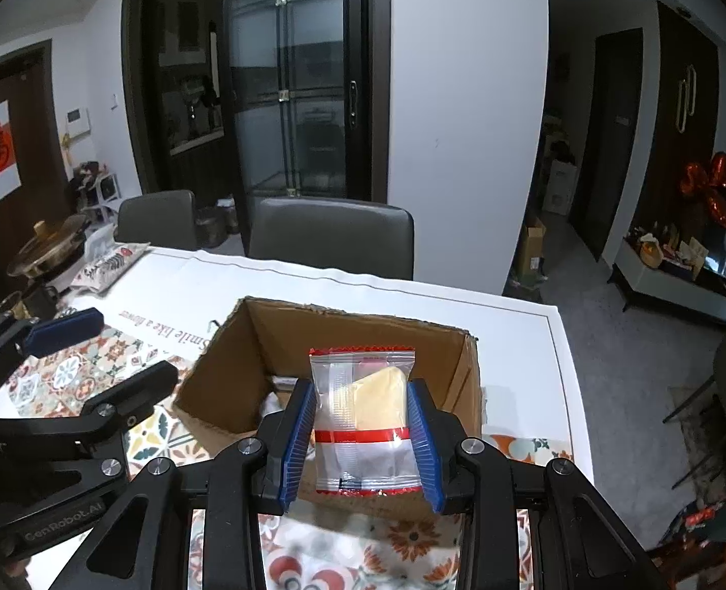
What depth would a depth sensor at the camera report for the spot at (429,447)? 7.8 centimetres
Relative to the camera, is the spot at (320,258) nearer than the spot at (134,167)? yes
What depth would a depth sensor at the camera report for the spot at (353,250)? 64.6 centimetres
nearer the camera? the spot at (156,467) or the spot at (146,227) the spot at (156,467)
